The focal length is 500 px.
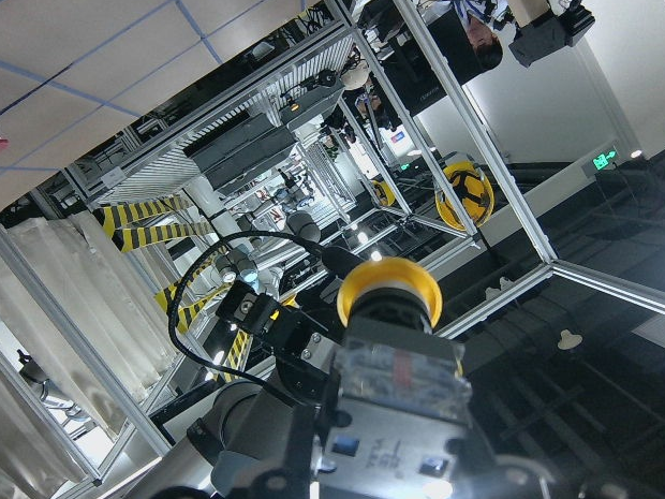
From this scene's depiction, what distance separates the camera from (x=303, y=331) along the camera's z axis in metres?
0.332

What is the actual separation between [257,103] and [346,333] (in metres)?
2.017

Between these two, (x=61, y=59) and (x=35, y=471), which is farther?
(x=35, y=471)

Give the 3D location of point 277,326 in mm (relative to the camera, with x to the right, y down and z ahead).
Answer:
(-36, 51, 328)

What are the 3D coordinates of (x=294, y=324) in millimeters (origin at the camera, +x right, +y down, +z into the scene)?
(-25, 50, 330)

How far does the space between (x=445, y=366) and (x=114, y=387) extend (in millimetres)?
1421

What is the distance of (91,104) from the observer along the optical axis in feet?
3.261

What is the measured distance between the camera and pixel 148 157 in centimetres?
186.7

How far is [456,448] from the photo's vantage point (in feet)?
0.378

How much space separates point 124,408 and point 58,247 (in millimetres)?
1707

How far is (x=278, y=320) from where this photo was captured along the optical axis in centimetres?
32.9

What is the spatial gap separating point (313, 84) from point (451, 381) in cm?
231.0

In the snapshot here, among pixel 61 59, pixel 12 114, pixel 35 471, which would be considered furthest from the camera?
pixel 35 471

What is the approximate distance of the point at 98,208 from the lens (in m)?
1.904

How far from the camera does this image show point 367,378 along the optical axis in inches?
4.76

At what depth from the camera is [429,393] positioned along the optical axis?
0.121 metres

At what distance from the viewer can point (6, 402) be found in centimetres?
194.0

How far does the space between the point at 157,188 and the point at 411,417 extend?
2594 mm

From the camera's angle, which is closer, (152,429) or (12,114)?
(12,114)

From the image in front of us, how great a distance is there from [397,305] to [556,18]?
2059 millimetres

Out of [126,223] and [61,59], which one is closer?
[61,59]

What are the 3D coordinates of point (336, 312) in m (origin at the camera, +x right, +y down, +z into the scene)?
(0.003, 0.045, 0.349)

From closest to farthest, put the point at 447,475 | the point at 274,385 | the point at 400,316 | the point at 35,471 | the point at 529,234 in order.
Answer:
the point at 447,475 → the point at 400,316 → the point at 274,385 → the point at 529,234 → the point at 35,471
